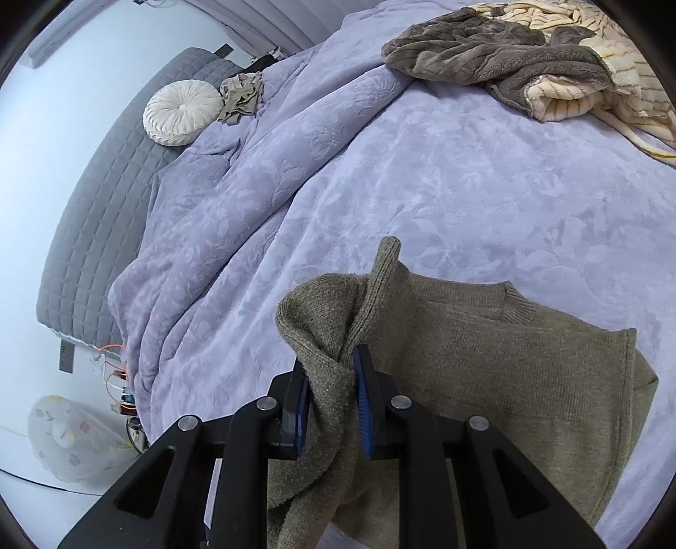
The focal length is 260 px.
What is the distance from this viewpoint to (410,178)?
0.948ft

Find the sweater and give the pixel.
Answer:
[507, 380]

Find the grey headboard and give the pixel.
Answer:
(105,190)

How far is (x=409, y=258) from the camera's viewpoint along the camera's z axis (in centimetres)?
26.0

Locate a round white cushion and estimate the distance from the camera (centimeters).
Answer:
[182, 112], 78.5 centimeters

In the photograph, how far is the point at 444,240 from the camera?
244mm

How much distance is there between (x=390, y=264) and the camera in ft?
0.495

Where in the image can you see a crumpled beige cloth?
(243,97)

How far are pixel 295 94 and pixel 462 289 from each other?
64.1 centimetres

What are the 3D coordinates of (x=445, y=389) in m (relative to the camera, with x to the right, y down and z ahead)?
(0.083, 0.072, 0.165)

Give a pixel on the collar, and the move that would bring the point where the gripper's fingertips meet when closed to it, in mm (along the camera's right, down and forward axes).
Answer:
[515,303], offset (157, -24, 53)

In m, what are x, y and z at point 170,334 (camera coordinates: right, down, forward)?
(-0.362, 0.101, 0.504)

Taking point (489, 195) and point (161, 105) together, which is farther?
point (161, 105)

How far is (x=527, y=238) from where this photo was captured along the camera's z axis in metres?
0.191

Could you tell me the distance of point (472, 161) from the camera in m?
0.247

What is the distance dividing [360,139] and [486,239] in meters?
0.275

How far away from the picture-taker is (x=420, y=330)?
0.607 ft

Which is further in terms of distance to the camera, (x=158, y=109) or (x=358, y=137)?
(x=158, y=109)

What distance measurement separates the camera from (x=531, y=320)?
17.0 centimetres

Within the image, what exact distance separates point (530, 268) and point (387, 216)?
0.559 ft

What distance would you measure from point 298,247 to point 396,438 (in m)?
0.330

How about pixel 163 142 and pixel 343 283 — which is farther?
pixel 163 142
